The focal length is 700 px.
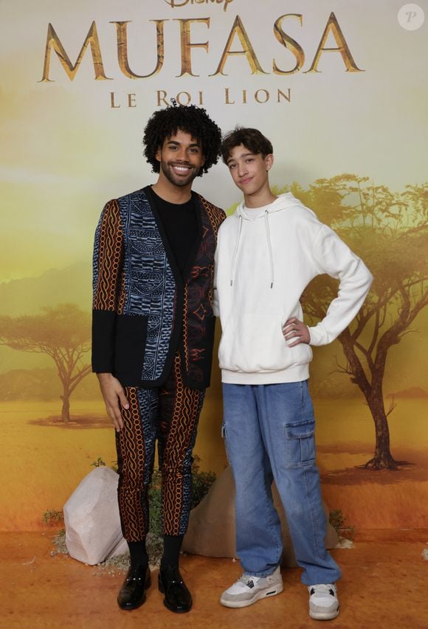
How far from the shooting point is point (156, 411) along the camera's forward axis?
263 cm

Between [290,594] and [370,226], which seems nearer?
[290,594]

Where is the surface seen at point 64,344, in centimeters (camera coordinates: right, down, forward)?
(-77, 16, 357)

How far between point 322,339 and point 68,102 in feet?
6.11

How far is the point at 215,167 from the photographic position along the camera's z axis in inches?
137

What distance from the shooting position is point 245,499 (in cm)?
265

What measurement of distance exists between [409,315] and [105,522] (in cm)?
178

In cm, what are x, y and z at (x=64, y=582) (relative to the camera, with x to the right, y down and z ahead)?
(-63, 113, 294)

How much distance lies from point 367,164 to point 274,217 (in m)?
1.12

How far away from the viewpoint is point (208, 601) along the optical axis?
2.71m

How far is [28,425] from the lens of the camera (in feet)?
11.8

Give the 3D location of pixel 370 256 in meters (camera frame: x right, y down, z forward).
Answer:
(0.78, -0.29, 3.46)

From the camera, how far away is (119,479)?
265cm

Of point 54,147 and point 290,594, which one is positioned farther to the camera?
point 54,147

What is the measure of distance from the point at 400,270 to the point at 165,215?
1399 mm

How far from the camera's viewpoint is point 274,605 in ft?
8.74

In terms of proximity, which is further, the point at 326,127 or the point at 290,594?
the point at 326,127

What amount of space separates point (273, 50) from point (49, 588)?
8.77 ft

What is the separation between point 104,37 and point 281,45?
2.87 feet

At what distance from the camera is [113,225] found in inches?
99.9

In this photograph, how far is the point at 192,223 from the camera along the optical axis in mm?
2680
